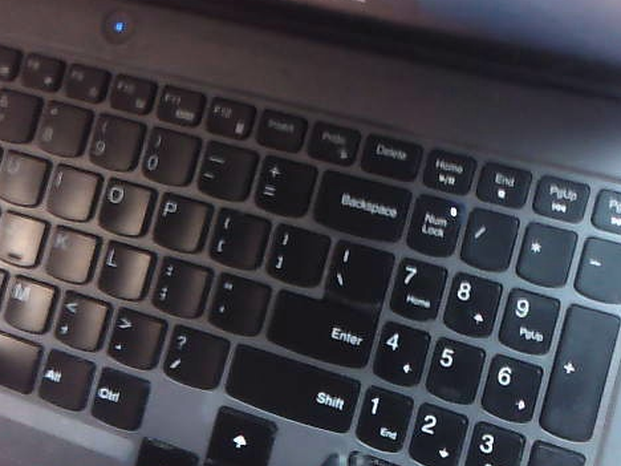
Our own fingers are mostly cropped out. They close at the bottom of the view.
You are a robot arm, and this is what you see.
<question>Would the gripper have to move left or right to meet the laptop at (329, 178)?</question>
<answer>Left.</answer>
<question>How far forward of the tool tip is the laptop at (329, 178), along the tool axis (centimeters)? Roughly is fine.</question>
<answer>Approximately 9cm.</answer>
